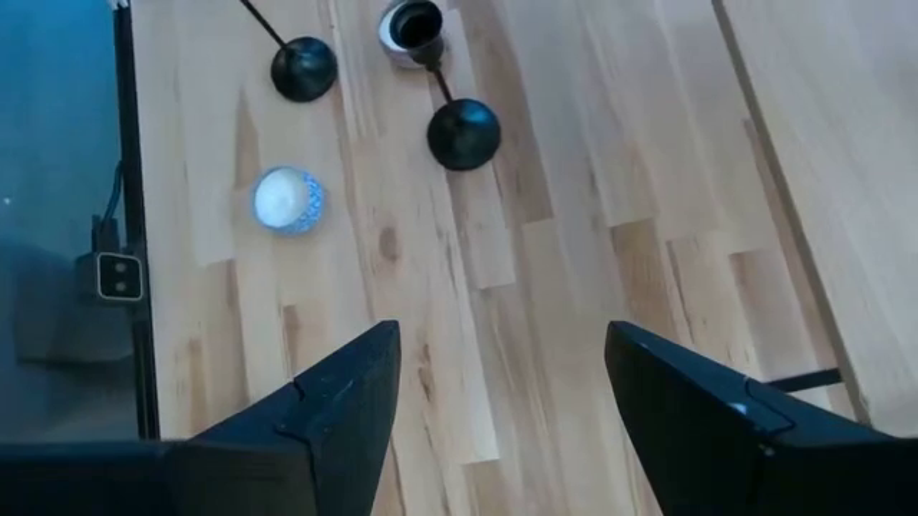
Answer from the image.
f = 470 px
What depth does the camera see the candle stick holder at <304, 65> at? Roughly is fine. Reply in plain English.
The candle stick holder at <304, 65> appears at a camera distance of 0.45m.
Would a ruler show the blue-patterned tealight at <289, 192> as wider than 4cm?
yes
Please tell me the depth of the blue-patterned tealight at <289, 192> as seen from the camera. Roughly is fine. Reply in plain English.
The z-distance from the camera to the blue-patterned tealight at <289, 192> is 0.43m.
